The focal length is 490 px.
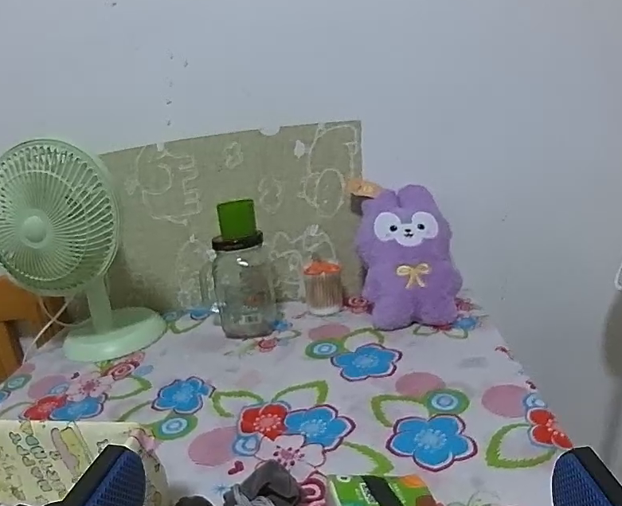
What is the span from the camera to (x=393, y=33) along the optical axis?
0.702 metres

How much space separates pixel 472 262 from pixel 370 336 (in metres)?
0.255

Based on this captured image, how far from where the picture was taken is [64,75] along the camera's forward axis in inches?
29.01

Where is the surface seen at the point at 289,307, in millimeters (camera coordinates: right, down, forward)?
(-34, 87, 776)

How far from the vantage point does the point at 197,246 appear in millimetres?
804

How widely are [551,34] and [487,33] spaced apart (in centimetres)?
11.4

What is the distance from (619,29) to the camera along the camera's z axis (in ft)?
2.178

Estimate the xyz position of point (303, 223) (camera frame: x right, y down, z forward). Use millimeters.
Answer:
(-12, -47, 786)

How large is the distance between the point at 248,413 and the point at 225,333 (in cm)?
21.5

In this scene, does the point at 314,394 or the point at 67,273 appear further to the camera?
the point at 67,273

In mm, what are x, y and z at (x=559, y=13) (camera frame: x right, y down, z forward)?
(396, -411, 669)

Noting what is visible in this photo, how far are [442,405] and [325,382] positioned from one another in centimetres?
13.8

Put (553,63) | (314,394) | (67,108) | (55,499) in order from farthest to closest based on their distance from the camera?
(67,108) > (553,63) > (314,394) > (55,499)

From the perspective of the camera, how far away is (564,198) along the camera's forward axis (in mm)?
745

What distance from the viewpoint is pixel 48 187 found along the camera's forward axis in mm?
556

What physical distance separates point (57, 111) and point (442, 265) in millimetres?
685

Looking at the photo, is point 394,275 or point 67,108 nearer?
point 394,275

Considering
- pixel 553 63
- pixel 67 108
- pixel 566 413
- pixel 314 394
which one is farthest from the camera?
pixel 566 413

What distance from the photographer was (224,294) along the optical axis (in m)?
0.672

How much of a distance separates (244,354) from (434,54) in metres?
0.527

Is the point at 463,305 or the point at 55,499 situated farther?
the point at 463,305

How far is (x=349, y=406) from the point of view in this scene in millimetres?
480

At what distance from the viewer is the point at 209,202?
784 mm
